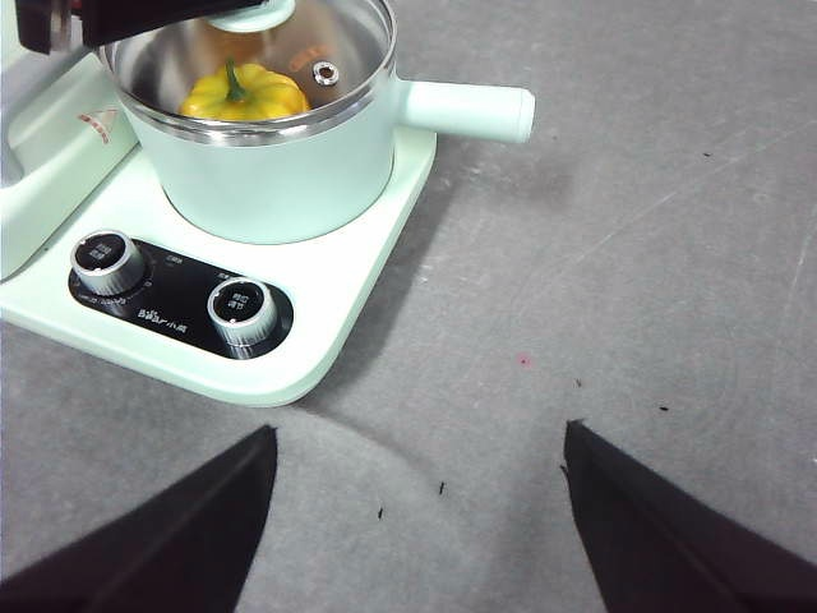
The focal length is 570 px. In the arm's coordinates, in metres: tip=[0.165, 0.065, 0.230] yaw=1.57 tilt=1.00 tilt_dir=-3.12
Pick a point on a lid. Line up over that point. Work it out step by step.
Lid: at (333, 45)
Going straight down, the gripper lands at: (429, 611)
Gap right in the image ≈ -0.055 m
Gap up in the image ≈ 0.284 m
Image right, in the arm's axes = (cos(yaw), sin(yaw)) = (cos(1.57), sin(1.57)) = (0.001, 1.000)
Image up, in the arm's axes = (-sin(yaw), cos(yaw)) = (-1.000, 0.001)
Move = gap right * image right + gap up * image up = -0.055 * (0.001, 1.000) + 0.284 * (-1.000, 0.001) = (-0.284, -0.055) m
Goal = tip + move = (0.165, 0.065) + (-0.284, -0.055) = (-0.119, 0.010) m
Length of the move = sqrt((-0.284)^2 + (-0.055)^2) = 0.289 m
Already lined up (within 0.02 m)? 0.289 >= 0.02, so no
